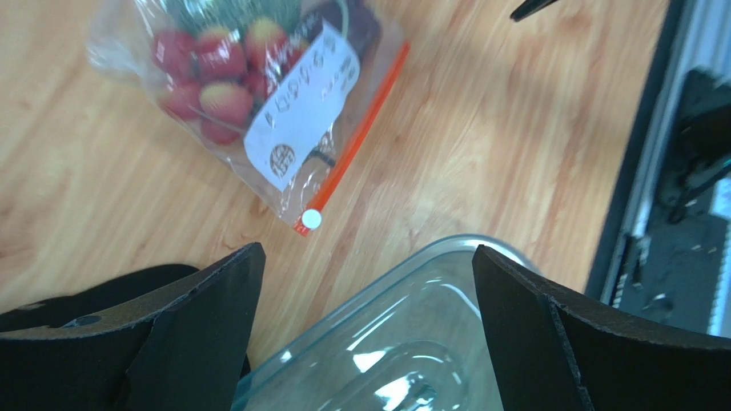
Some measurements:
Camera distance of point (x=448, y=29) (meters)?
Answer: 0.44m.
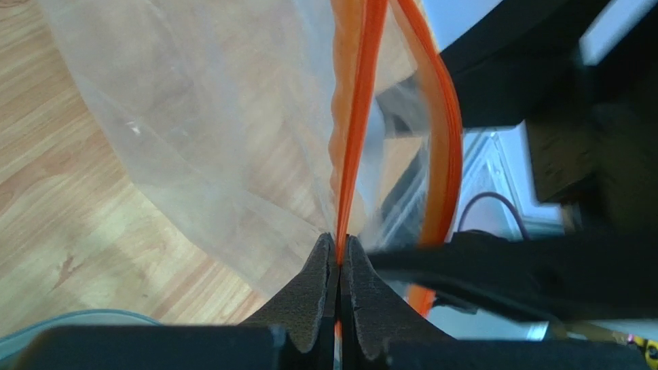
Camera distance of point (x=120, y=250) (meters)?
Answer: 0.34m.
